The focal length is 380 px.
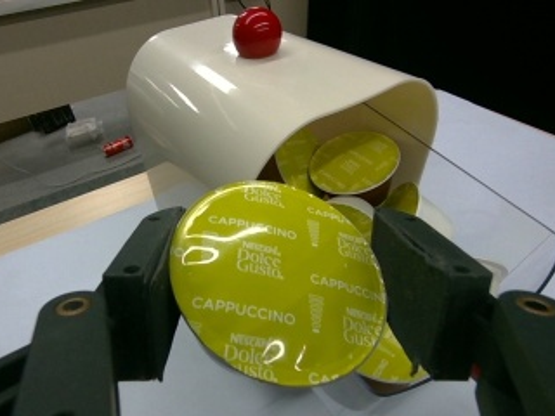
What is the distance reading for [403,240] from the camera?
0.09 m

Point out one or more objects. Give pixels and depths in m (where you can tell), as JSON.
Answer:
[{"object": "clear drawer", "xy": [489, 215]}, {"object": "yellow-green capsule", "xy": [276, 283], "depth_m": 0.086}]

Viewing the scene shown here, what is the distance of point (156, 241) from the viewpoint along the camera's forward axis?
0.259 ft

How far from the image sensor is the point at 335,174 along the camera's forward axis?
22.6 centimetres

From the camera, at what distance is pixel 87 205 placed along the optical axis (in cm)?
45.9

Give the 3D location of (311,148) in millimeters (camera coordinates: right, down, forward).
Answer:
(21, -39, 247)

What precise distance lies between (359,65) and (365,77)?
0.01 metres

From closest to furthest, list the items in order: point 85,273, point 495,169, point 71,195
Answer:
point 85,273, point 495,169, point 71,195

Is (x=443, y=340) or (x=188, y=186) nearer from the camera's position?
(x=443, y=340)

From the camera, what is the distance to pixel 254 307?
0.270 ft

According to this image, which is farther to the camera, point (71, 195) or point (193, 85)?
point (71, 195)

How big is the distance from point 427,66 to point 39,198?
1.55 meters

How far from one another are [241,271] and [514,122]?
0.59m

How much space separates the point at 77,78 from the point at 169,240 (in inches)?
62.84

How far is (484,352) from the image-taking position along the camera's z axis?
7.2 cm

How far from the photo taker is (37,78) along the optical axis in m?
1.33

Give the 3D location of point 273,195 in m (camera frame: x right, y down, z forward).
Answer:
(-0.001, -0.003, 0.096)

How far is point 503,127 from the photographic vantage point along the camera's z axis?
0.54 meters
